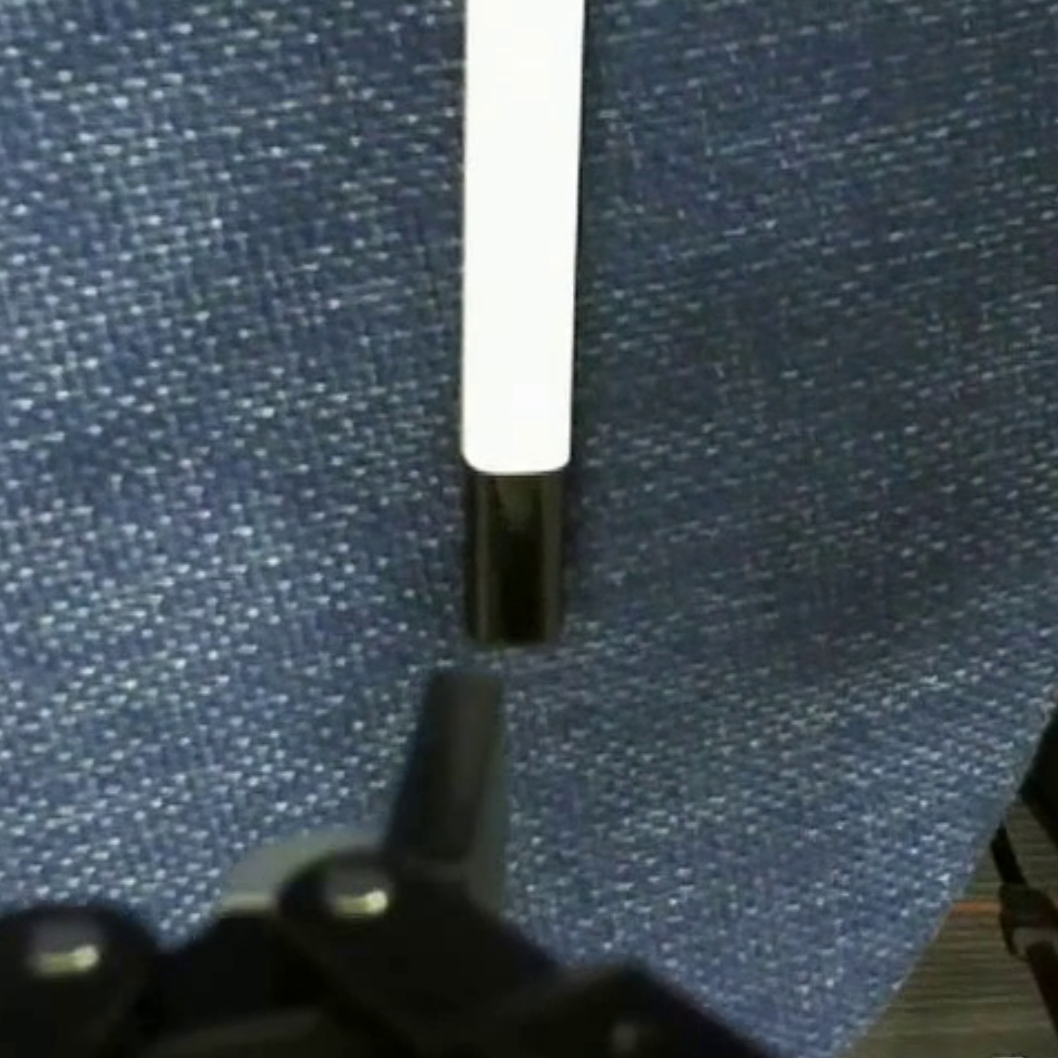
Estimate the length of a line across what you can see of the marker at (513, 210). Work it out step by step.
Real size ~ 1.9 cm
Endpoints: (464, 209), (582, 212)
Apparent size = sqrt((582 - 464)**2 + (212 - 209)**2) = 118 px
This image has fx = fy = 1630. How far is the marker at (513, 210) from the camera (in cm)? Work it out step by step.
Distance = focal length * real size / apparent size = 1630 * 1.9 / 118 = 26.2 cm
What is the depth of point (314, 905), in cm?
11.3
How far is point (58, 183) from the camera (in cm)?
25.2
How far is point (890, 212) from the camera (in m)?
0.285
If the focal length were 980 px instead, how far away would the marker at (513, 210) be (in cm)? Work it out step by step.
Distance = focal length * real size / apparent size = 980 * 1.9 / 118 = 15.8 cm
